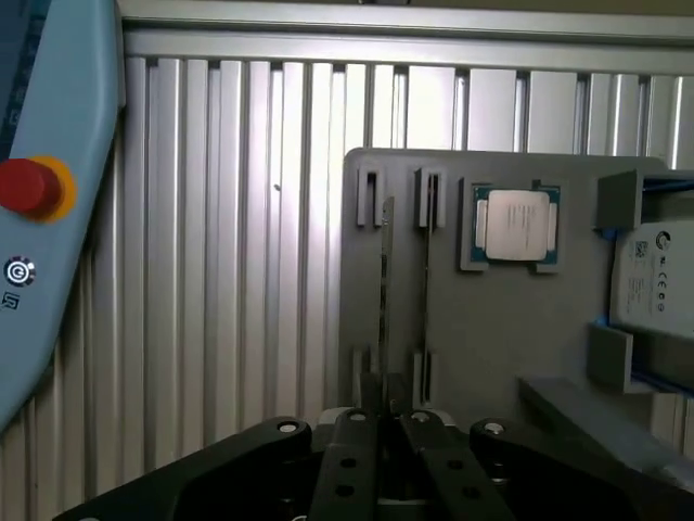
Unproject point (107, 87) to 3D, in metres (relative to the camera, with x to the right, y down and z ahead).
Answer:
(-0.135, -0.101, 0.239)

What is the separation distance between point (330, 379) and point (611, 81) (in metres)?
0.27

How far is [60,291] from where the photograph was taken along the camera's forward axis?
9.65 inches

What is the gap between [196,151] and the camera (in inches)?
10.87

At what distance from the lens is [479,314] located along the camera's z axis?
0.27 meters

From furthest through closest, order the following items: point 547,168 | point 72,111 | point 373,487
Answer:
point 547,168
point 72,111
point 373,487

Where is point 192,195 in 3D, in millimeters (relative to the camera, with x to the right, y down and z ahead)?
(-100, -45, 277)

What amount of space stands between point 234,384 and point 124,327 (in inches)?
3.24

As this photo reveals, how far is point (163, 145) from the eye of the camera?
10.84 inches

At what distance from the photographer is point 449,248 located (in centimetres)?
27.0

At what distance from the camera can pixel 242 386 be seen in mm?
283

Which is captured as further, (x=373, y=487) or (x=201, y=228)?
(x=201, y=228)

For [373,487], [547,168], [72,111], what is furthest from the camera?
[547,168]

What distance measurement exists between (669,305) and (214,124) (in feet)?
0.93

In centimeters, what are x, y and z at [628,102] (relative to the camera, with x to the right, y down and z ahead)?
(18.5, -10.7, 27.7)

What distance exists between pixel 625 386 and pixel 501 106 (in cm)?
18.4

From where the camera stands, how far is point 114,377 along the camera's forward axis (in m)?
0.28

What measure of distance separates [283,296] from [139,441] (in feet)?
0.45

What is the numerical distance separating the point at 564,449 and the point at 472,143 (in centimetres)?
22.0

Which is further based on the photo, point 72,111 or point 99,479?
point 99,479

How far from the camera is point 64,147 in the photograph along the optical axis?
0.775 ft

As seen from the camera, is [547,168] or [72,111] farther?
[547,168]

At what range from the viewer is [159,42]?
0.27 m
